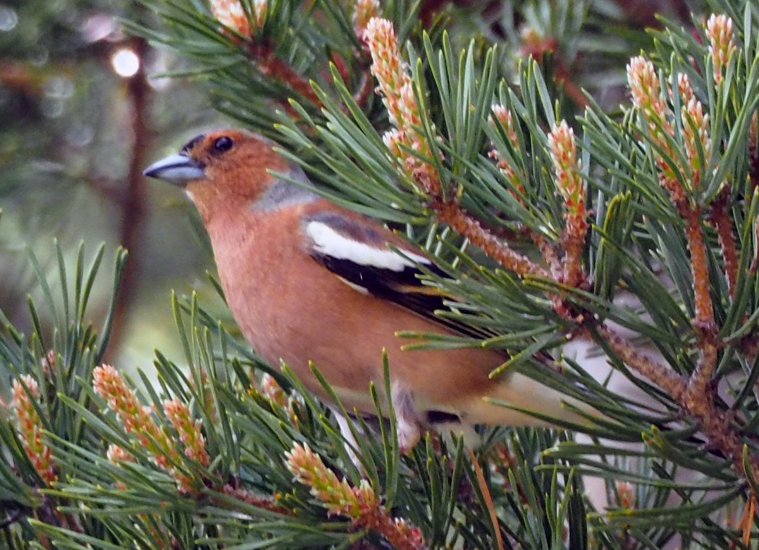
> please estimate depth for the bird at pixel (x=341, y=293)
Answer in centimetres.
29.7 centimetres
